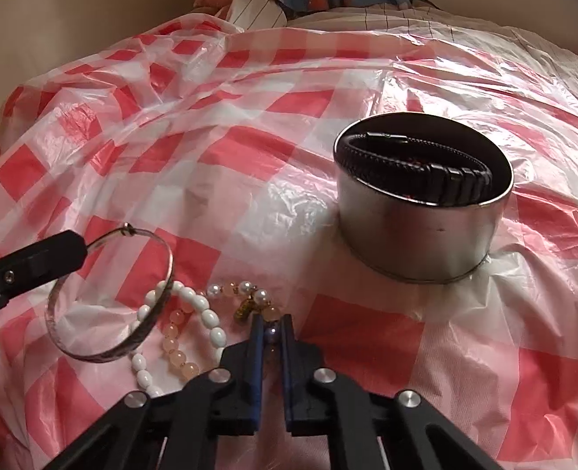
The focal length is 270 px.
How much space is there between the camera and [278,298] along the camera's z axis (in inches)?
5.04

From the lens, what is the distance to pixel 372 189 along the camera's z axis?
105 millimetres

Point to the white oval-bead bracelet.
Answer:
(200,311)

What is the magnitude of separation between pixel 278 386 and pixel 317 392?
0.129 feet

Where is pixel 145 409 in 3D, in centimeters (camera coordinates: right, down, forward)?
(-3.9, 4.8, 5.6)

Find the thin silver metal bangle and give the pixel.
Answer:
(112, 302)

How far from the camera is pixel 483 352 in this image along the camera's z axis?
0.291ft

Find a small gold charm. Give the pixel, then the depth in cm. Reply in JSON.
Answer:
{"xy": [244, 310], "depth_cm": 12.4}

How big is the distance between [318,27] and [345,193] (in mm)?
680

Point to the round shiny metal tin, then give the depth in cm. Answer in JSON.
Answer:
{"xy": [420, 231], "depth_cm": 10.2}

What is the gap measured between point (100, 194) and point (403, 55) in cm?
47.5

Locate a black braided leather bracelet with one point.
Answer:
[412, 165]

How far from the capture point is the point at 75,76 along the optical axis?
26.2 centimetres

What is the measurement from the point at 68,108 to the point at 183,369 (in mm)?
368

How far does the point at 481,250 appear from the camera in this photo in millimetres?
107

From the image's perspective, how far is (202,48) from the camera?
434 mm

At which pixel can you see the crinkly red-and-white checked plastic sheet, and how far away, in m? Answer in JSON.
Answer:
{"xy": [403, 359], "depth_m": 0.098}

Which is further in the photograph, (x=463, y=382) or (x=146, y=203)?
(x=146, y=203)

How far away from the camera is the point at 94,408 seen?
86 millimetres

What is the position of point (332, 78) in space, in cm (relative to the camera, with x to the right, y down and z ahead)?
(5.2, -18.2, 27.6)

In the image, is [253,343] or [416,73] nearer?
[253,343]

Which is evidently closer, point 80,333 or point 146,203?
point 80,333

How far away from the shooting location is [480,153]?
0.410 feet
